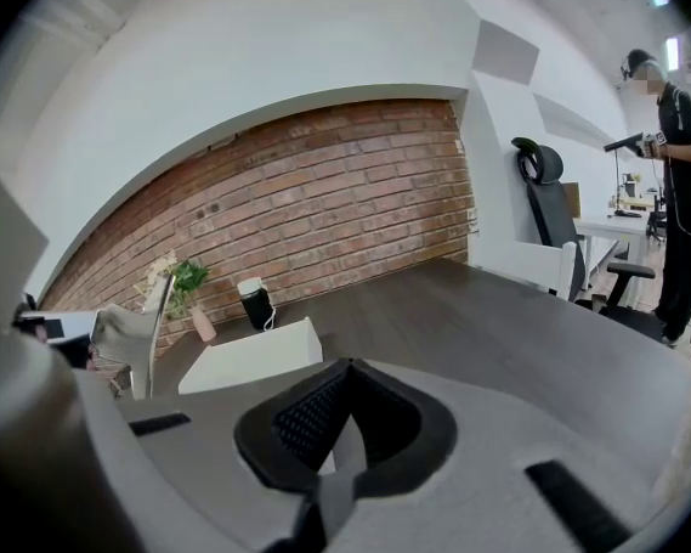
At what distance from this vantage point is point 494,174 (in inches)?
20.41

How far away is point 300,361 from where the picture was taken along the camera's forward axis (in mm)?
256

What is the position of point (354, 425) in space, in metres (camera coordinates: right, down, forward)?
(0.010, 0.194, 0.201)

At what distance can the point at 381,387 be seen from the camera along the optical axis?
0.078m

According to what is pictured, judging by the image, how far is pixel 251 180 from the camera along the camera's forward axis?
582 millimetres

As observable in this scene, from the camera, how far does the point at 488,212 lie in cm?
61.7

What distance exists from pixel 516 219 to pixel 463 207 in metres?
0.231

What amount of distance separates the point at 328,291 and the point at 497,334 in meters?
0.568

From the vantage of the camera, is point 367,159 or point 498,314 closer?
point 498,314

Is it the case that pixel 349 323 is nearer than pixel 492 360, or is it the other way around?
pixel 492 360

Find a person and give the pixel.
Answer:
[677, 171]

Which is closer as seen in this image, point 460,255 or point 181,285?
point 181,285

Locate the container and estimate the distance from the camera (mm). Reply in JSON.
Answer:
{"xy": [253, 356], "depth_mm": 294}

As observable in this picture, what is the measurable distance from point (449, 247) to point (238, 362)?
0.827 m

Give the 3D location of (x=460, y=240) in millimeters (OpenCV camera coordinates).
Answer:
(511, -159, 718)

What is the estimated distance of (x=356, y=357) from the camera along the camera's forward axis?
0.334 meters

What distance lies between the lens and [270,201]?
0.610 m

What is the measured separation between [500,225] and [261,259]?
953mm

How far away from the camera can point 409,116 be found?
562 millimetres
